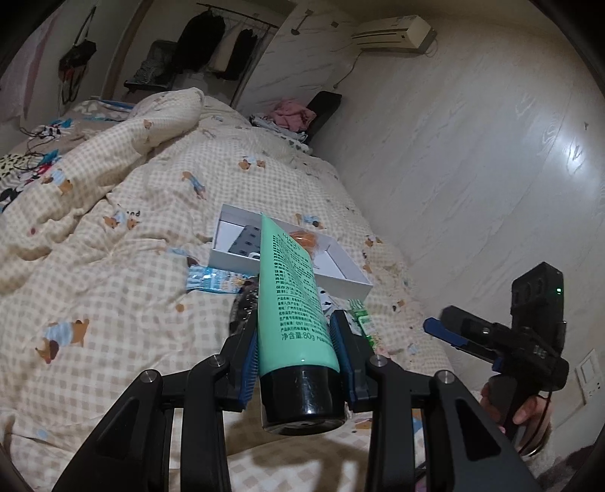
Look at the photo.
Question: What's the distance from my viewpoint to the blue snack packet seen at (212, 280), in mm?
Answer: 272 mm

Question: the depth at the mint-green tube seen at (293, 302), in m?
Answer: 0.101 m

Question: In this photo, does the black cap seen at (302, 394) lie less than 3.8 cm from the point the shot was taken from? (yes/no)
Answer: no

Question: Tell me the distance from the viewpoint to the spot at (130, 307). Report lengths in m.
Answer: 0.191 m

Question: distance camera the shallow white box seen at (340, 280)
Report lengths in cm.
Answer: 34.9 cm

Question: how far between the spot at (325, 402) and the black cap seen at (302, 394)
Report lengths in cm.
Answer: 0.9 cm

